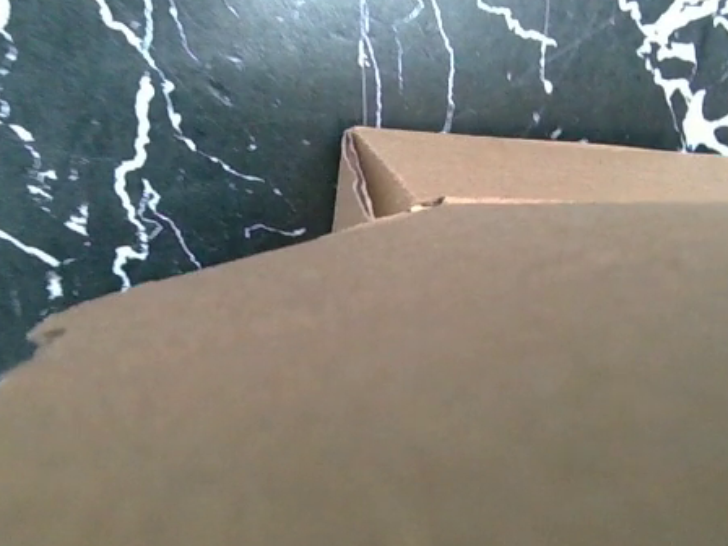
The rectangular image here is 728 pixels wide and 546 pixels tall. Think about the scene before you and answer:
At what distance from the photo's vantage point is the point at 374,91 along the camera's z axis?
13.4cm

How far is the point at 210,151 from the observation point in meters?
0.13

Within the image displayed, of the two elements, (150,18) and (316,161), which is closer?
(150,18)

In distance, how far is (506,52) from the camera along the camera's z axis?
0.14m

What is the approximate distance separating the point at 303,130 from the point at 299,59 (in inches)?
0.57

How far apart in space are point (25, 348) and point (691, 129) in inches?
6.55

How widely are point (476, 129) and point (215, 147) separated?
58mm

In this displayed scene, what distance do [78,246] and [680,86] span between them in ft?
0.47

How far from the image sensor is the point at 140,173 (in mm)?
127

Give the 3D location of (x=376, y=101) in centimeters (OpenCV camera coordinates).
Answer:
(0.3, -3.6, 13.5)

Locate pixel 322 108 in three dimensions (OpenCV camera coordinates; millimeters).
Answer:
(-9, -34, 132)

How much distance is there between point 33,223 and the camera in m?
0.12

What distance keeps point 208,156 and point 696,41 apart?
0.12 m

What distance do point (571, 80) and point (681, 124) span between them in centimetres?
3.5

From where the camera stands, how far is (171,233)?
134 millimetres

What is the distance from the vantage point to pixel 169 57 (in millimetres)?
120

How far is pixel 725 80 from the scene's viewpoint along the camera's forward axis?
15.9 centimetres

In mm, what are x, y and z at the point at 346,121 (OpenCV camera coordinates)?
(-4, -32, 135)

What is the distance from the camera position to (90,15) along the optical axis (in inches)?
4.43

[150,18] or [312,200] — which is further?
[312,200]
